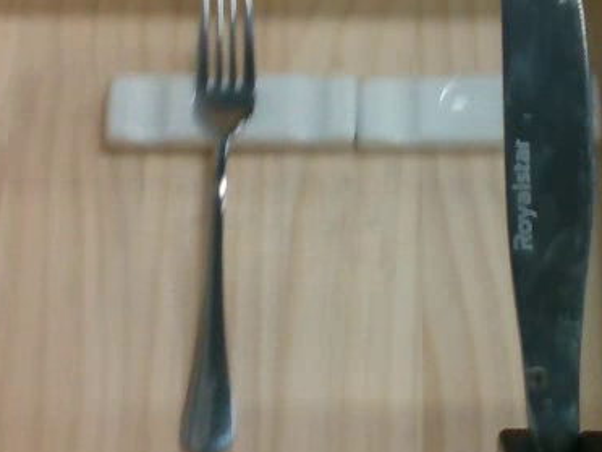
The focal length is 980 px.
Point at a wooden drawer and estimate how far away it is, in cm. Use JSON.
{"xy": [42, 268], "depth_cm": 43.5}
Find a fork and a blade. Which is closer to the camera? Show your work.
Fork: pixel (225, 98), depth ≈ 44.9 cm
Blade: pixel (549, 146), depth ≈ 17.8 cm
Comparison: 17.8 < 44.9
Closer to the camera: blade
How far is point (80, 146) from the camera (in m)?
0.455
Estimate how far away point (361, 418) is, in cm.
41.4
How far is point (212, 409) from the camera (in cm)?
41.3
